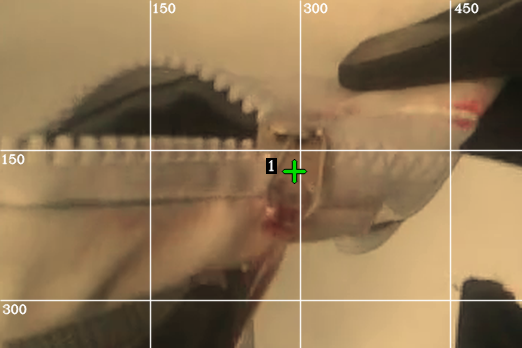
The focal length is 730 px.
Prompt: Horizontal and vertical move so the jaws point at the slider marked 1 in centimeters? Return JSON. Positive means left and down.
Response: {"left_cm": 0.9, "down_cm": -2.0}

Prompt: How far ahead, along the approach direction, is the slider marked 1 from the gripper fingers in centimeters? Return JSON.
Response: {"value_cm": 1.7}

